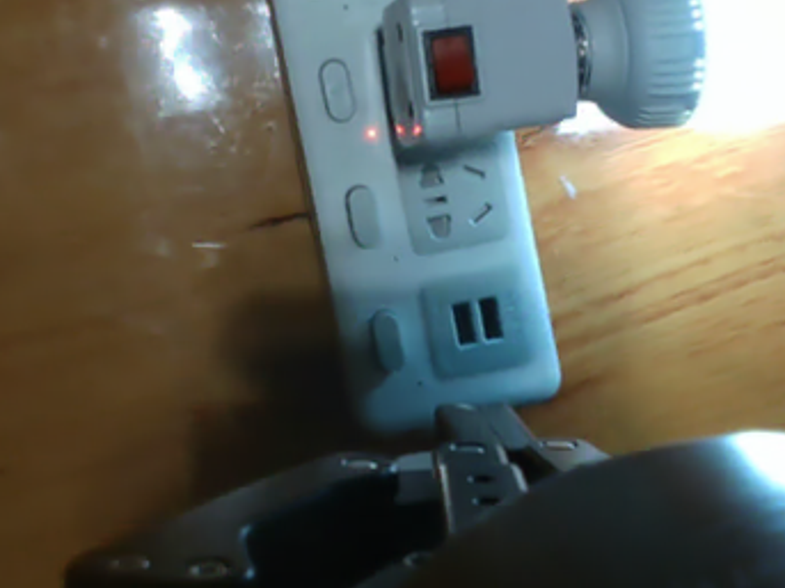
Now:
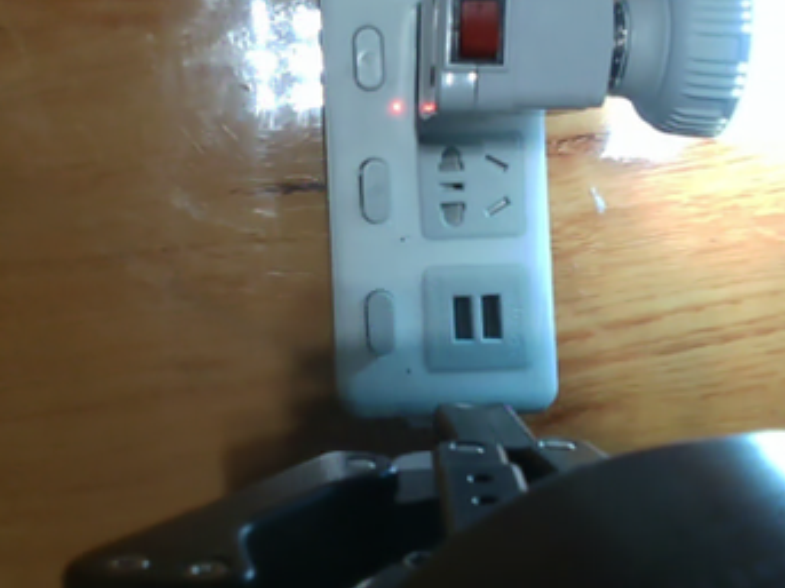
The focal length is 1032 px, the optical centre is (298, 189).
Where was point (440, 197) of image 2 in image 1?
[425, 213]
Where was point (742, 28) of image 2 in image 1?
[694, 26]
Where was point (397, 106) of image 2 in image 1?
[372, 133]
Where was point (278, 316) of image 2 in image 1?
[283, 346]
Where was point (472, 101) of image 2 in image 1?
[456, 132]
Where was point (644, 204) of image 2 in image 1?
[611, 183]
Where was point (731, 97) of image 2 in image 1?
[692, 91]
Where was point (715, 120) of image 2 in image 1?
[679, 113]
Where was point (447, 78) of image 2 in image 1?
[429, 114]
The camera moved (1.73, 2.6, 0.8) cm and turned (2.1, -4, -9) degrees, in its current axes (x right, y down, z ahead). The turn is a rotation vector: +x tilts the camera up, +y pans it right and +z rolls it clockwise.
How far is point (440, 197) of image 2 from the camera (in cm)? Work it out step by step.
In image 1: (425, 213)
Lens distortion: small
Without the rotation = (425, 213) rotated by (-2.1, 4, 9) degrees = (491, 277)
Parallax in y = 277 - 197 = 80 px
Pixels from centre = 277 - 189 = 88 px
Depth = (focal length · move down - pixels from centre · move ahead) / parallax = (1032 · 2.6 - 88 · 0.8) / 80 = (2683.2 - 70.4) / 80 = 2612.8 / 80 = 32.7 cm
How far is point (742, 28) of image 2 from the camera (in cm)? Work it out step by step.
In image 1: (694, 26)
Lens distortion: small
Without the rotation = (694, 26) rotated by (-2.1, 4, 9) degrees = (795, 131)
Parallax in y = 131 - 28 = 103 px
Pixels from centre = 131 - 189 = -58 px
Depth = (focal length · move down - pixels from centre · move ahead) / parallax = (1032 · 2.6 - (-58) · 0.8) / 103 = (2683.2 - (-46.4)) / 103 = 2729.6 / 103 = 26.5 cm
